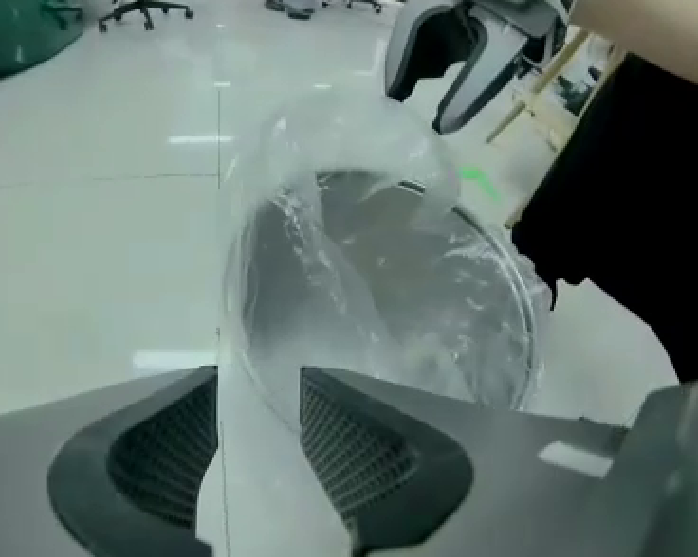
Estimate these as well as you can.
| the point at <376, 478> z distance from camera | 8.3 cm. |
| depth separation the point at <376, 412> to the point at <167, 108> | 59.0 cm. |
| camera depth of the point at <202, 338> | 41.0 cm. |
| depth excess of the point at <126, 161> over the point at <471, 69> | 34.3 cm. |
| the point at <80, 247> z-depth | 39.0 cm. |
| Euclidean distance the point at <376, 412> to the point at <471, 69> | 22.7 cm. |
